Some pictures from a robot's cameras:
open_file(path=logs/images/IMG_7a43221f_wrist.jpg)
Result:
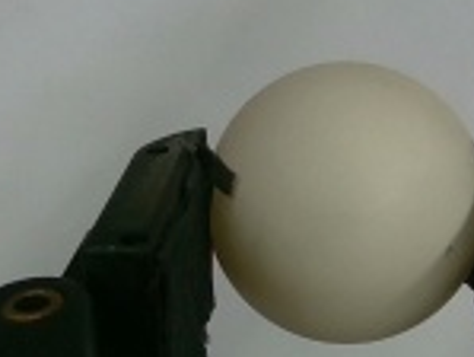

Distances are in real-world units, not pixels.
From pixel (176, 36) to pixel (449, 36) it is 11.2cm.
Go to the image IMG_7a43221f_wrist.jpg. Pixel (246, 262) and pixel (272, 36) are 19.7cm apart.
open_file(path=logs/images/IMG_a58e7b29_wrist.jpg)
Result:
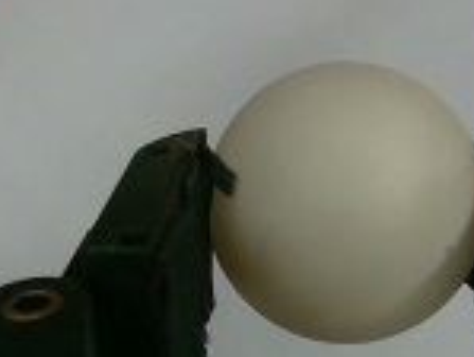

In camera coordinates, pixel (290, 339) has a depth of 26.2cm.
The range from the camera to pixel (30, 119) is 30.7cm.
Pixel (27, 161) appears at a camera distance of 30.0cm.
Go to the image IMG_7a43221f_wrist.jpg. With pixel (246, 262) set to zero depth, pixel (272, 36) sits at 18.4cm.
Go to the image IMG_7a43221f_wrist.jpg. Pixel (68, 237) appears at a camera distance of 26.2cm.
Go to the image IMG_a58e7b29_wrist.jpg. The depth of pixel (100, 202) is 29.0cm.
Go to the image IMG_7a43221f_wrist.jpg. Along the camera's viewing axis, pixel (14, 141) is 27.4cm out.
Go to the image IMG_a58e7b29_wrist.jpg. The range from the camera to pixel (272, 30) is 31.1cm.
